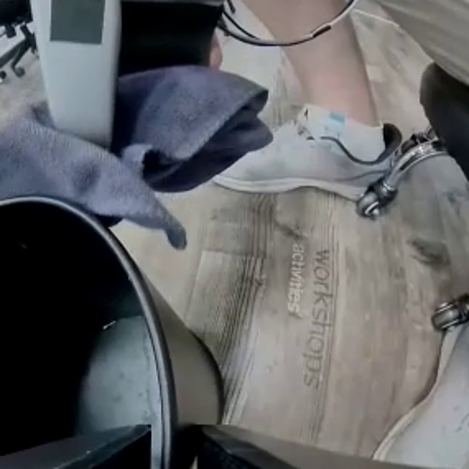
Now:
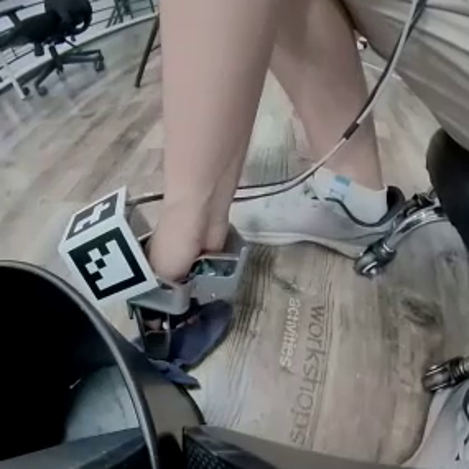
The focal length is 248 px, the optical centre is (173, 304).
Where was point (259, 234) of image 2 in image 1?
[257, 183]
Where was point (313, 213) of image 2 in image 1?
[310, 154]
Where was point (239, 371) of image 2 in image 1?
[248, 320]
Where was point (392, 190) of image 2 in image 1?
[388, 127]
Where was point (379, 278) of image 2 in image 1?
[382, 219]
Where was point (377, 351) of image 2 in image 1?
[385, 291]
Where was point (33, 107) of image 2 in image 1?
[12, 89]
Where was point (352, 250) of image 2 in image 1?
[353, 192]
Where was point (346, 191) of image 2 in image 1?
[341, 129]
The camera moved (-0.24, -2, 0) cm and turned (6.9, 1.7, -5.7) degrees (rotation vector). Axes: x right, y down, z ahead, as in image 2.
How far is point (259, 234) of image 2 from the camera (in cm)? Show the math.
Same point in image 1: (257, 183)
Lens distortion: too large to triangulate
Depth by eye ~ 38.8 cm
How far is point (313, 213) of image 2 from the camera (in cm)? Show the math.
Same point in image 1: (310, 154)
Lens distortion: too large to triangulate
Depth by eye ~ 32.1 cm
